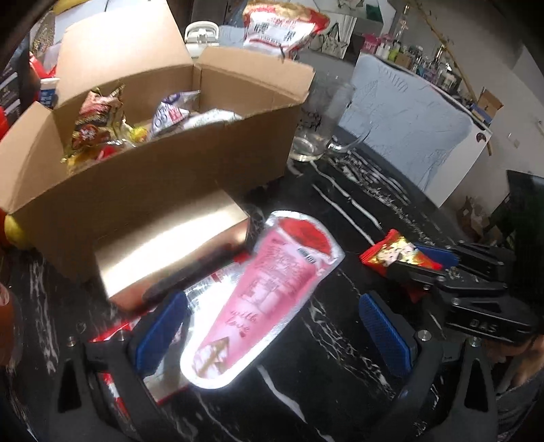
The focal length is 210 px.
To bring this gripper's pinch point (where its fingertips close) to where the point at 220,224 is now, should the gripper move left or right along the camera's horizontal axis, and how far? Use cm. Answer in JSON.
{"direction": "left", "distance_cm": 3.1}

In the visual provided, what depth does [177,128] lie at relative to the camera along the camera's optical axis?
0.198 m

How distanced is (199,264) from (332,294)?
0.099 metres

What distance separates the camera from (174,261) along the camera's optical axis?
0.350 feet

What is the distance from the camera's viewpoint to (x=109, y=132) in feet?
0.486

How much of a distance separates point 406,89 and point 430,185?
33.4cm

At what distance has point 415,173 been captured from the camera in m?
0.522

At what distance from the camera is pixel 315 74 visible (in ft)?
0.491

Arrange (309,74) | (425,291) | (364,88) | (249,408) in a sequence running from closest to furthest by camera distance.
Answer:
(249,408) < (425,291) < (309,74) < (364,88)

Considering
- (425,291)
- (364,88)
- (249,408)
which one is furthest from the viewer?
(364,88)

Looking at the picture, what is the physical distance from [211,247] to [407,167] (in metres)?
0.650

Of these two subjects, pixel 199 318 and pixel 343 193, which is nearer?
pixel 199 318

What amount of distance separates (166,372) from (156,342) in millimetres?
48

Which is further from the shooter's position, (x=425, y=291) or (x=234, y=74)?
(x=234, y=74)

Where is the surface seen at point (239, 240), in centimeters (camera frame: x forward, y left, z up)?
(14.3, 2.2, -0.8)

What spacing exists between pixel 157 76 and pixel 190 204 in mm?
260

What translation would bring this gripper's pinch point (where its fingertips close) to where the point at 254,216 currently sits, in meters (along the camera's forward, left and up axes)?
(0.051, 0.015, 0.046)

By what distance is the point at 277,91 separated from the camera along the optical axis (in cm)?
17.3

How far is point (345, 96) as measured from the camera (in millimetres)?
177

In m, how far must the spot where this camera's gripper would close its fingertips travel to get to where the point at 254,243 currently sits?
0.043

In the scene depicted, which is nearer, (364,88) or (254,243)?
(254,243)

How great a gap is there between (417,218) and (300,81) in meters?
0.226

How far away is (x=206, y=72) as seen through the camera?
0.232m

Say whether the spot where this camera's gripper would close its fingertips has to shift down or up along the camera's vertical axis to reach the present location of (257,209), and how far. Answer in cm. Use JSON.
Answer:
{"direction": "up", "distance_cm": 5.3}

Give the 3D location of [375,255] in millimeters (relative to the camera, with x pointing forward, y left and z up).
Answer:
(167, -92, -23)

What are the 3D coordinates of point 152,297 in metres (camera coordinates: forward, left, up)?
(0.110, 0.074, -0.042)

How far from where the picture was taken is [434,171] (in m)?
0.484
